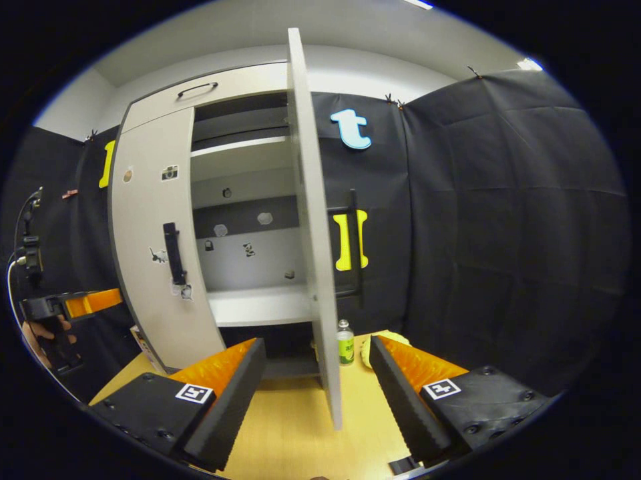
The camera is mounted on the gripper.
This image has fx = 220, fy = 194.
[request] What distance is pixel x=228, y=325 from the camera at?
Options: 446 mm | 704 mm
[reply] 446 mm
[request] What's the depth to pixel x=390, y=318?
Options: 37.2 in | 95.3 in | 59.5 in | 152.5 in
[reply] 37.2 in
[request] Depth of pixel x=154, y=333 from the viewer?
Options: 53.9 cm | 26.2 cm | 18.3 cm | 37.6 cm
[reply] 37.6 cm
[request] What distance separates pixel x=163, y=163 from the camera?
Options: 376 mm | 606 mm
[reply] 376 mm
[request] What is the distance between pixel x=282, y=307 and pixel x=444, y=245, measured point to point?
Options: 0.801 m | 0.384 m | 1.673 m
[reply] 0.801 m
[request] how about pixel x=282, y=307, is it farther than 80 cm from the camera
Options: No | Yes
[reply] No
